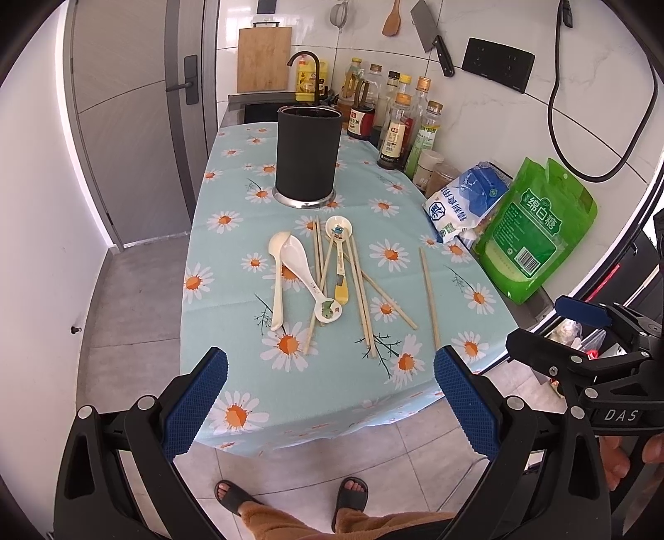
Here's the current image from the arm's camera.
(1) Give me the range from the camera to the daisy-print blue-clothed desk at 233,233. (in inches) No need to be exact. Spell it out.
Solution: fifteen inches
(2) Could you estimate how far point 185,84 is from the camera? (in inches) No need to be exact. Spell it out.
Solution: thirty-three inches
(3) Camera distance of point 174,195? (in inches) No need to be exact. Spell it out.
Solution: fifty-two inches
(4) what is distance of point 322,219 to the camera
(in inches) No need to be exact. Spell it out.
Solution: seventeen inches
(5) How far back from the lens is point 463,273? (in inches) No need to be exact. Spell it out.
Solution: fifteen inches
